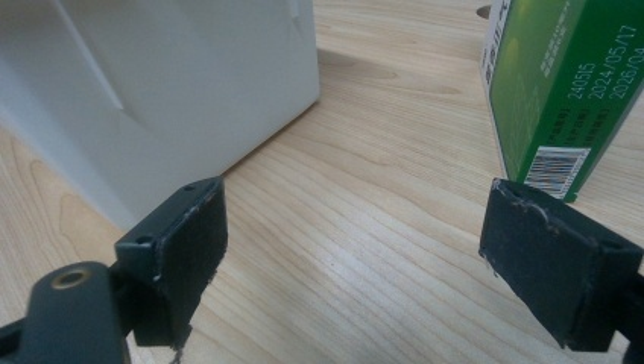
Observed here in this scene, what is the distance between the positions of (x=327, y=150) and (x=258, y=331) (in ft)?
0.366

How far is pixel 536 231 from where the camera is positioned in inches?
2.91

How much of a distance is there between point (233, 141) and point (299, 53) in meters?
0.068

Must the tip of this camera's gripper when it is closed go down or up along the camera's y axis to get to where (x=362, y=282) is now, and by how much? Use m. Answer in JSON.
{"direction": "down", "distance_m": 0.037}

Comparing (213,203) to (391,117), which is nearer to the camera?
(213,203)

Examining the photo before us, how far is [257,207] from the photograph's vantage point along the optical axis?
17.7 cm

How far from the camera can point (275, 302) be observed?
5.42 inches

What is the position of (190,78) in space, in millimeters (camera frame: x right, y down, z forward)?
(-60, -47, 151)

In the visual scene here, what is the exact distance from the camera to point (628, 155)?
175mm

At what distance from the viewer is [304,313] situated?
133 millimetres

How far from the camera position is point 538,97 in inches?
5.22

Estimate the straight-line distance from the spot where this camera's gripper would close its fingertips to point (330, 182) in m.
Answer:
0.072

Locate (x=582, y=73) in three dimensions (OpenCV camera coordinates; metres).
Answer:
(0.092, -0.038, 0.115)

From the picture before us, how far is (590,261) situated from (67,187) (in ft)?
0.834

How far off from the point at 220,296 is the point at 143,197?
6.0cm

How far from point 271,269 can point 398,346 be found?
0.062 m

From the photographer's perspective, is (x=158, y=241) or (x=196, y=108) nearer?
(x=158, y=241)

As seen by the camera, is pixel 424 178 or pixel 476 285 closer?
pixel 476 285

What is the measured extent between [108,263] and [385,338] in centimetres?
13.5

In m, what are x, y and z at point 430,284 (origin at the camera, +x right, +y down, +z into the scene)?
(0.045, 0.043, 0.136)

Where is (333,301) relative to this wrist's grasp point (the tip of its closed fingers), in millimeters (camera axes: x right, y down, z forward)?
(-4, 43, 23)

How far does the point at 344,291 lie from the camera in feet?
0.453

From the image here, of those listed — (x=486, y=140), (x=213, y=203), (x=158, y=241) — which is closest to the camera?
(x=158, y=241)

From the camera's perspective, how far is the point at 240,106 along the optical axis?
0.182 meters

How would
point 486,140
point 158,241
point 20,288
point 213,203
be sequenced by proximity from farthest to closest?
point 486,140, point 20,288, point 213,203, point 158,241

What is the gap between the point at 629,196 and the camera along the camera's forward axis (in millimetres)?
157

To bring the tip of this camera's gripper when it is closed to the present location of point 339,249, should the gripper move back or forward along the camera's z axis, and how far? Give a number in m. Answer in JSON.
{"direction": "forward", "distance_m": 0.041}
